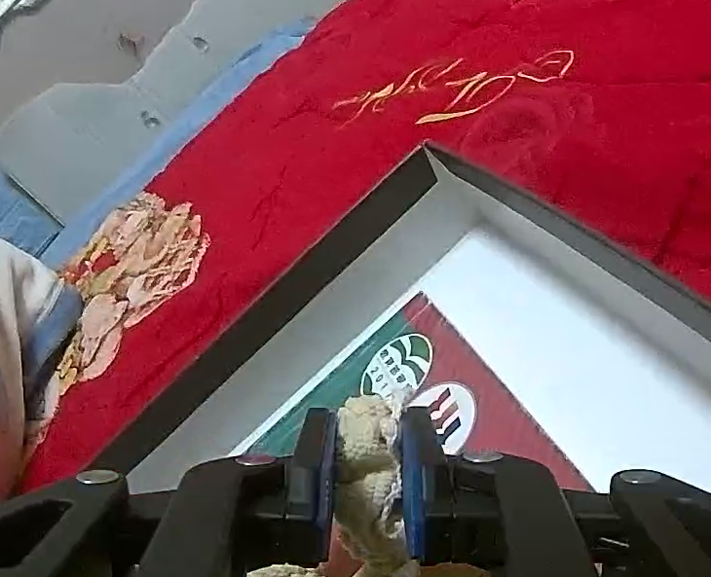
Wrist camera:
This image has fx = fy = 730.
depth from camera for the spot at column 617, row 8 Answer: 310 millimetres from the camera.
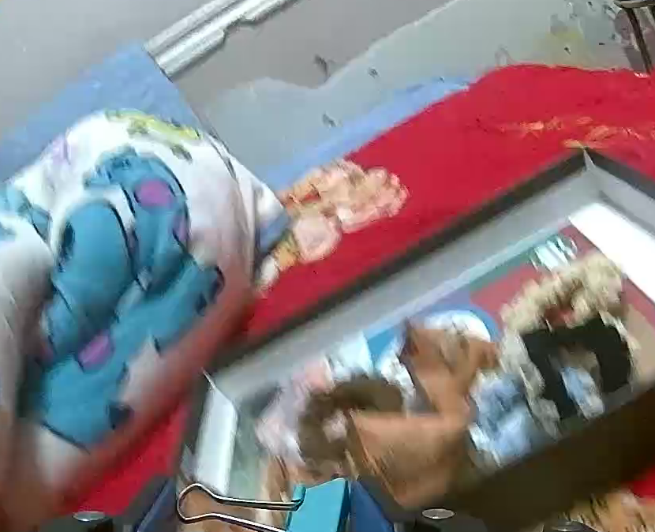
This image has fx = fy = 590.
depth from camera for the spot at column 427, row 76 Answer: 1301 millimetres from the camera.
